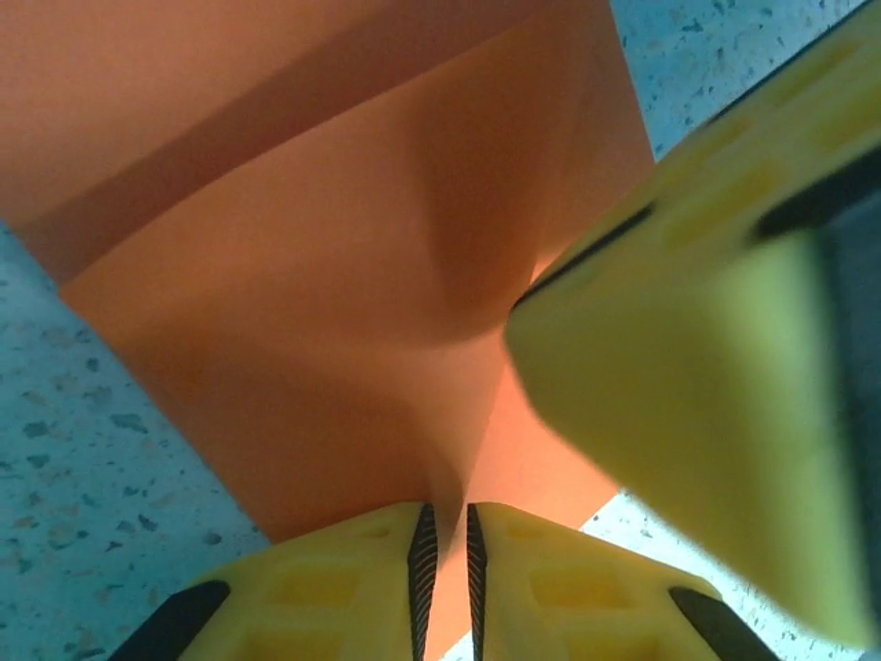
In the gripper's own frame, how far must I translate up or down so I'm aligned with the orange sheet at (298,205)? Go 55 millimetres up.
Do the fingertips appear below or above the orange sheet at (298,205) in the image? In the image, the fingertips are below the orange sheet at (298,205).
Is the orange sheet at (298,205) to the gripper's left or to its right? Left!
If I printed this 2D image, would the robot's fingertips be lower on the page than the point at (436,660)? No.
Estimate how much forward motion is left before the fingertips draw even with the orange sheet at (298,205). 5 millimetres or so.
